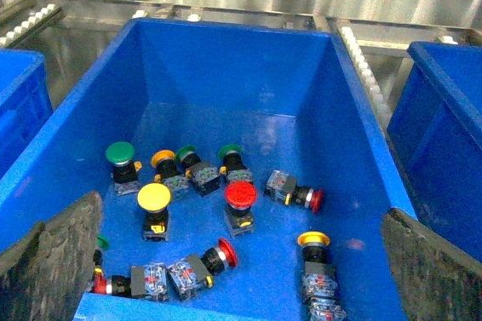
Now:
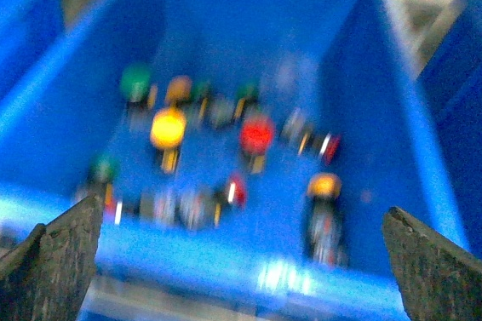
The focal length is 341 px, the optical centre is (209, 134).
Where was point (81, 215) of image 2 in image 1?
on the gripper
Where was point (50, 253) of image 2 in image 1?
on the gripper
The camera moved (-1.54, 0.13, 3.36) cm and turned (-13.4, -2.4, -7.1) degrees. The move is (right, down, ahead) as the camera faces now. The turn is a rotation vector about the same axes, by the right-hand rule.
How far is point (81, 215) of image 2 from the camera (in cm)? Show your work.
Same point in image 1: it moves with the camera, so can't triangulate
Depth by eye ≈ 9.0 cm
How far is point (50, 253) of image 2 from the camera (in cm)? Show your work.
Same point in image 1: it moves with the camera, so can't triangulate
Depth by eye ≈ 7.8 cm
